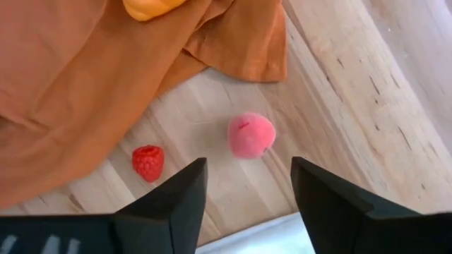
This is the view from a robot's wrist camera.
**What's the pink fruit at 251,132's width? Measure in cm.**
3.1 cm.

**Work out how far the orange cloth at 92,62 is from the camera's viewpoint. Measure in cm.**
16.8 cm.

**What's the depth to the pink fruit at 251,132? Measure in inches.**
5.7 in.

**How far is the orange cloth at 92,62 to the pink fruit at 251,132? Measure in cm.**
12.9 cm.

